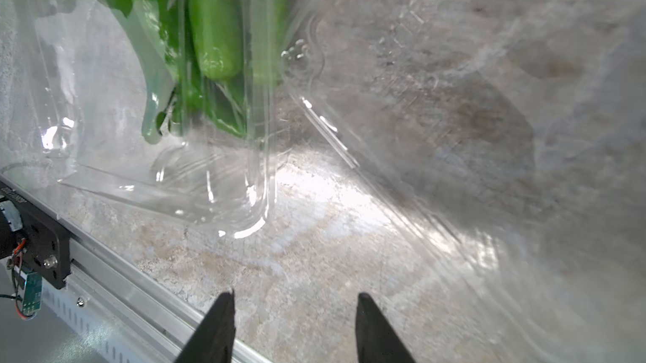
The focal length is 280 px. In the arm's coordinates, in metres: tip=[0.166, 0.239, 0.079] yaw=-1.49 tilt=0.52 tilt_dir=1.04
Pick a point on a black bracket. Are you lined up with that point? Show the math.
Black bracket: at (26, 215)
Spot straight below the gripper: (355, 224)
Offset right in the picture ~ -0.360 m
Offset up in the picture ~ -0.057 m, ignoring height (the point only appears above the landing spot because of the viewpoint)
Picture right, in the arm's axes = (cos(yaw), sin(yaw)) = (cos(-1.49), sin(-1.49)) = (0.081, -0.997)
Picture up, in the arm's axes = (-sin(yaw), cos(yaw)) = (0.997, 0.081)
Move = offset right * picture right + offset up * picture up = -0.360 * (0.081, -0.997) + (-0.057) * (0.997, 0.081) = (-0.086, 0.354) m
Target = tip + move = (0.166, 0.239) + (-0.086, 0.354) = (0.080, 0.593) m
Length of the move = sqrt((-0.086)**2 + 0.354**2) = 0.364 m
Lined up (within 0.02 m)? 0.364 >= 0.02, so no
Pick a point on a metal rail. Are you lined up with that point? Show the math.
Metal rail: at (123, 279)
Spot straight below the gripper: (355, 224)
Offset right in the picture ~ -0.217 m
Offset up in the picture ~ -0.094 m
Picture right, in the arm's axes = (cos(yaw), sin(yaw)) = (cos(-1.49), sin(-1.49)) = (0.081, -0.997)
Picture up, in the arm's axes = (-sin(yaw), cos(yaw)) = (0.997, 0.081)
Move = offset right * picture right + offset up * picture up = -0.217 * (0.081, -0.997) + (-0.094) * (0.997, 0.081) = (-0.111, 0.209) m
Target = tip + move = (0.166, 0.239) + (-0.111, 0.209) = (0.055, 0.448) m
Length of the move = sqrt((-0.111)**2 + 0.209**2) = 0.237 m
Lined up (within 0.02 m)? 0.237 >= 0.02, so no
